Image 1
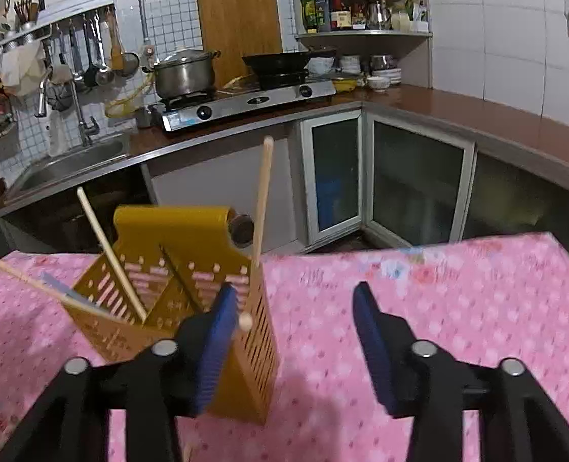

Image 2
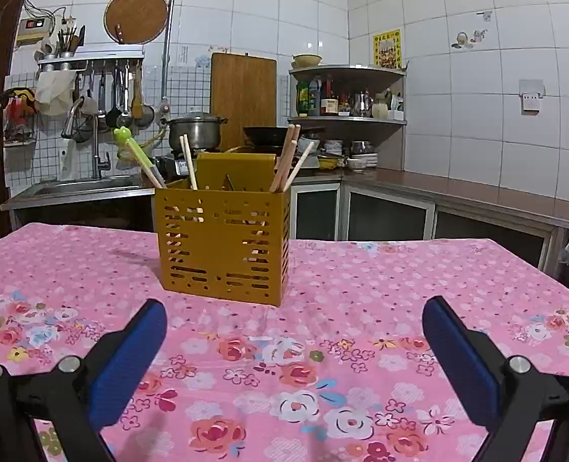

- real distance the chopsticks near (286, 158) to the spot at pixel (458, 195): 0.98 m
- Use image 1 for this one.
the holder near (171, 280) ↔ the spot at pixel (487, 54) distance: 1.58 m
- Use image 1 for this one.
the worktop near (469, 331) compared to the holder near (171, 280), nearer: the holder
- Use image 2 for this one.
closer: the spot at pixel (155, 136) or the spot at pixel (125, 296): the spot at pixel (125, 296)
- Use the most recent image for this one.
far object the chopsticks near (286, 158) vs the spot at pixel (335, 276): the spot at pixel (335, 276)
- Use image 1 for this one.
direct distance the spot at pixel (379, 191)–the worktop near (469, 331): 1.16 m
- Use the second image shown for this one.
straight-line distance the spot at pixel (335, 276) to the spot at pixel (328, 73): 1.68 m
